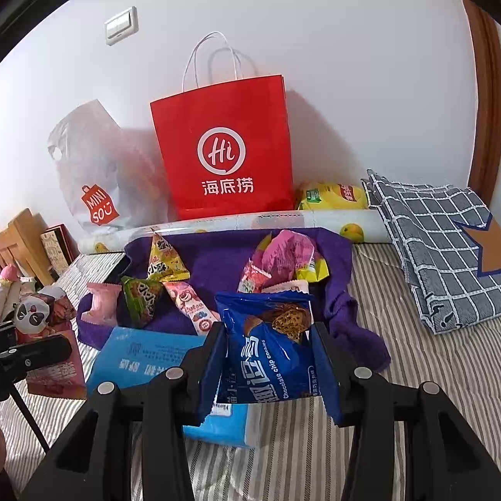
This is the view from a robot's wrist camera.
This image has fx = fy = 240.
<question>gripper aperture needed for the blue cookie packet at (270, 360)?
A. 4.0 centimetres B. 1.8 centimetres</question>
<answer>A. 4.0 centimetres</answer>
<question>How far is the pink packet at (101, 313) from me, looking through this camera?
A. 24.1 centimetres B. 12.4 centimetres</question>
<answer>A. 24.1 centimetres</answer>
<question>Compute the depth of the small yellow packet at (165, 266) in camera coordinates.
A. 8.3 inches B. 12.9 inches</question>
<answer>B. 12.9 inches</answer>
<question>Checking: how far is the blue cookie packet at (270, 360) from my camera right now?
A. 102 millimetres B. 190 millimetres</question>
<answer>A. 102 millimetres</answer>
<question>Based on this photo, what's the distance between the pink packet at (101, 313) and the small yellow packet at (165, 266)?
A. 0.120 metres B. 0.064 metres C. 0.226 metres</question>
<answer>A. 0.120 metres</answer>
